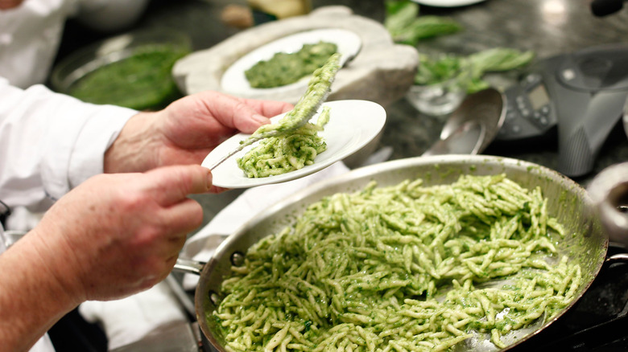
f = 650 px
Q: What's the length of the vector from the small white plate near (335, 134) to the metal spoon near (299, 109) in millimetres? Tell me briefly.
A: Straight line: 53 millimetres.
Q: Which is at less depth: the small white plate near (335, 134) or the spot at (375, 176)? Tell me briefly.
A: Pretty sure it's the small white plate near (335, 134).
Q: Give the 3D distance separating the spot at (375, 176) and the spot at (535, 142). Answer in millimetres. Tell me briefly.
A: roughly 233 millimetres
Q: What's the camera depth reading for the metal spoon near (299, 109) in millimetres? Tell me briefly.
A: Maybe 557 millimetres.
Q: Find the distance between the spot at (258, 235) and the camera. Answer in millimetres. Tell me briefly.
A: Depth: 716 millimetres.
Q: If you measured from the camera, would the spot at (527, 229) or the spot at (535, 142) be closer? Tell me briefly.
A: the spot at (527, 229)
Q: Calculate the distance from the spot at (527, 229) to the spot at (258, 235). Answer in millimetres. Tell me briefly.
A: Around 285 millimetres.
